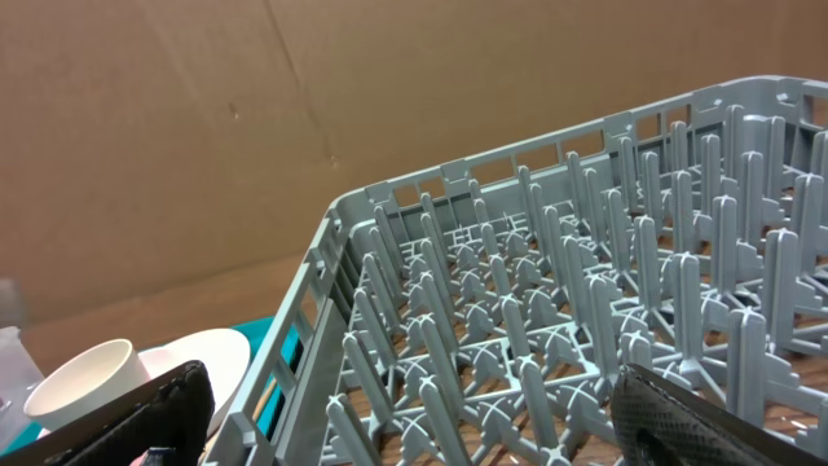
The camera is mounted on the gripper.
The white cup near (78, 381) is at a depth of 13 in.
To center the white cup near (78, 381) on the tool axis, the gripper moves 10 in left and 7 in down.
